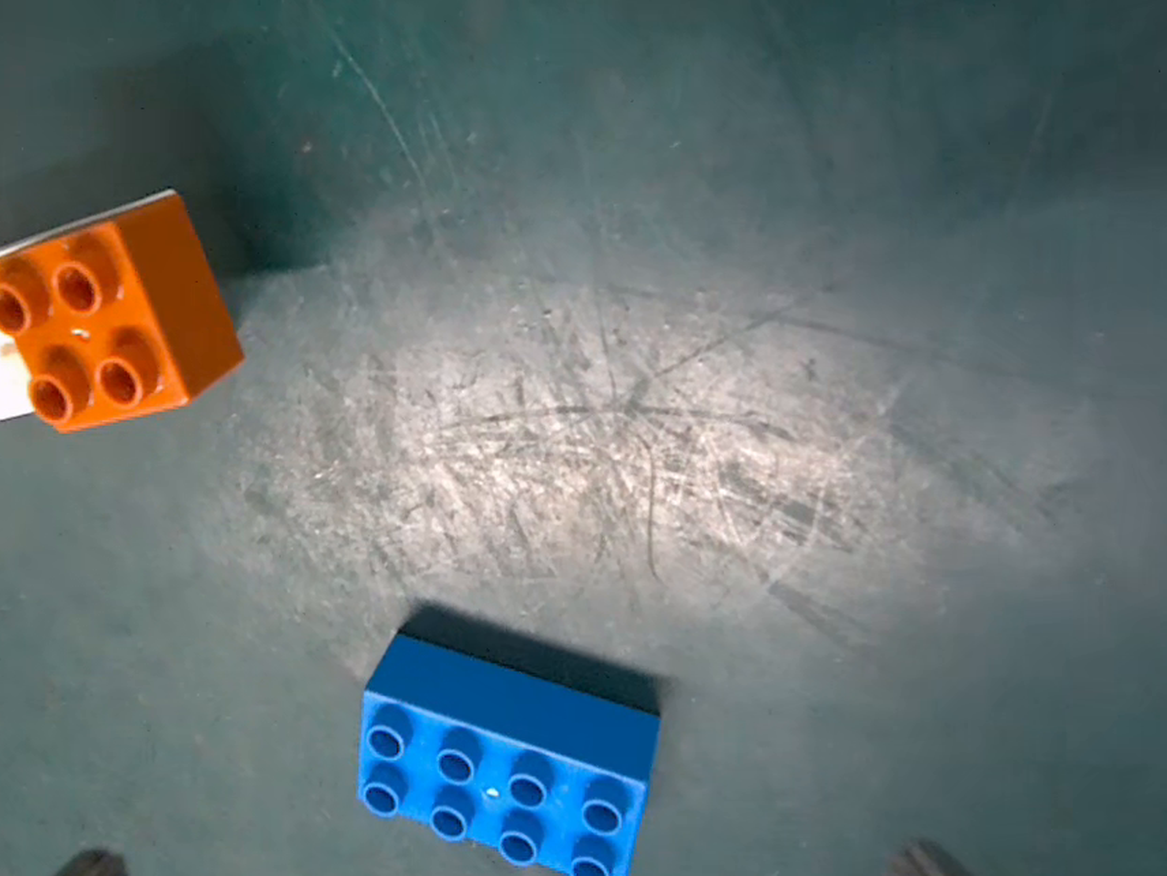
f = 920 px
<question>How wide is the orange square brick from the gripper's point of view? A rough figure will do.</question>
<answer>4 cm</answer>
